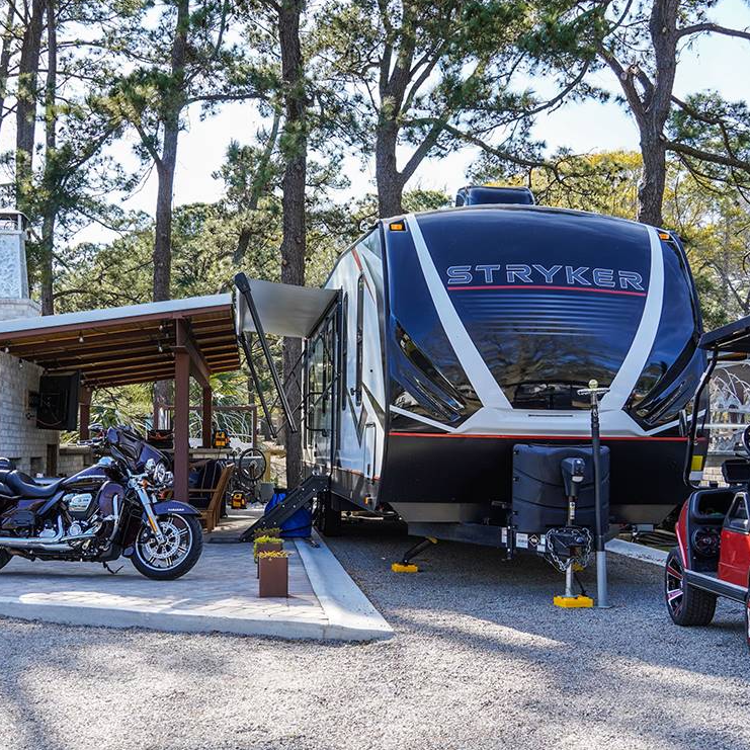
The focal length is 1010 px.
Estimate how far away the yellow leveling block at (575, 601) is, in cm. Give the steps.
Endpoints: (552, 601), (594, 600)
Actual span ≈ 29.7 cm
Span in pixels = √((594 - 552)² + (601 - 600)²) = 42 px
Distance from the camera = focal length × actual span / span in pixels = 1010 × 29.7 / 42 = 714.2 cm
